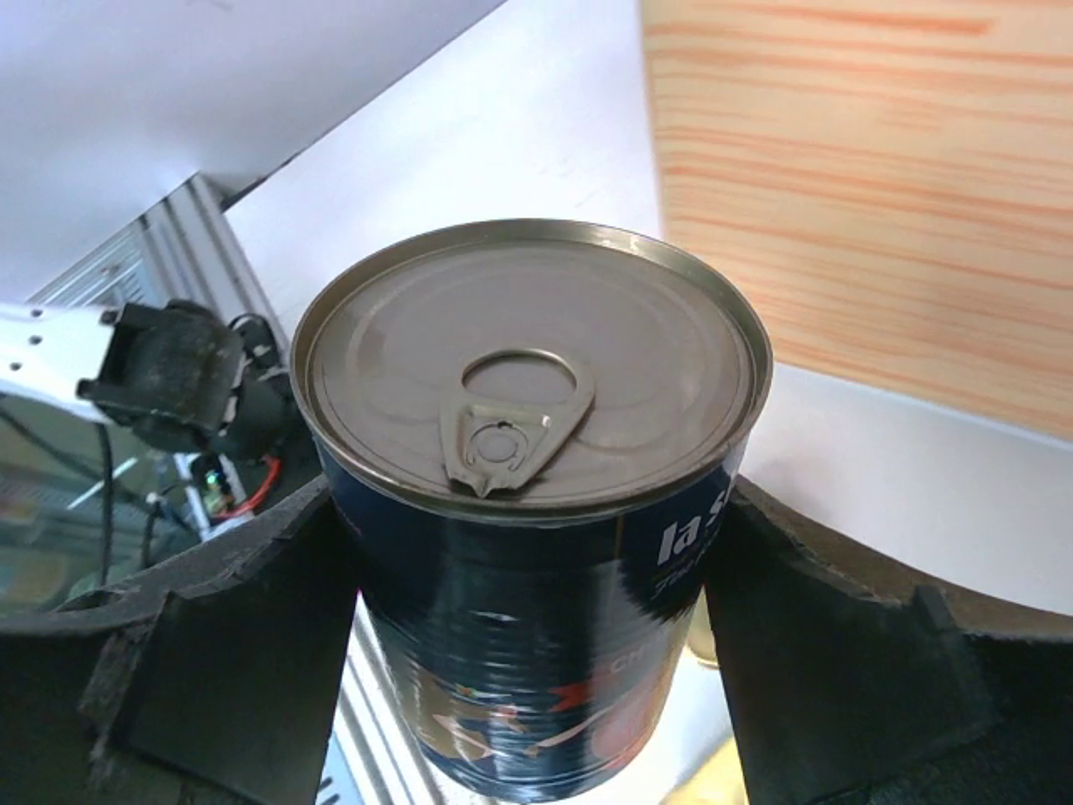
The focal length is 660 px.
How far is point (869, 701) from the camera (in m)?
0.071
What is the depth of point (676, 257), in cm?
11.6
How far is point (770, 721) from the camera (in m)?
0.102
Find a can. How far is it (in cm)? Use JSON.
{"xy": [530, 394], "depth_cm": 9.4}
